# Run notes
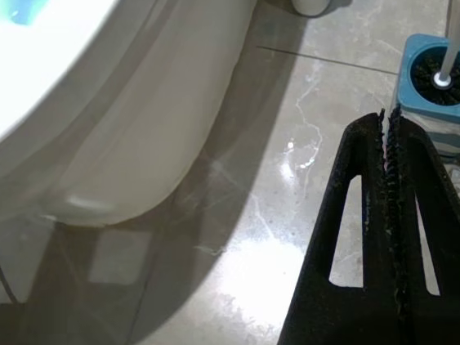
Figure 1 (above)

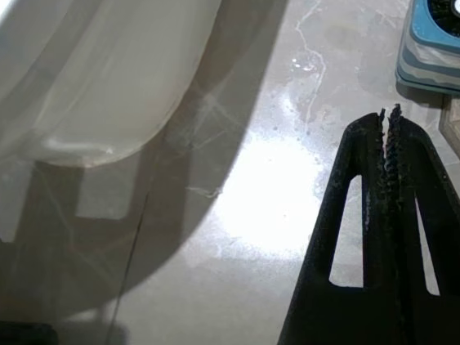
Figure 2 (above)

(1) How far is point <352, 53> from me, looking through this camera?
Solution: 66.3 centimeters
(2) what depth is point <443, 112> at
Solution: 62.7 centimeters
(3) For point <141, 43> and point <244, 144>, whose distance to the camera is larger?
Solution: point <244, 144>
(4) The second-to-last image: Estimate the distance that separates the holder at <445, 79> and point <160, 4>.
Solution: 32.4 centimeters
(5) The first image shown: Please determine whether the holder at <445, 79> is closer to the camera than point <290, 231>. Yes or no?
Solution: yes
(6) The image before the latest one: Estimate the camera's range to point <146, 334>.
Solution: 69.1 centimeters
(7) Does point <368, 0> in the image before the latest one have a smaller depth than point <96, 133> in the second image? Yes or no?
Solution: no
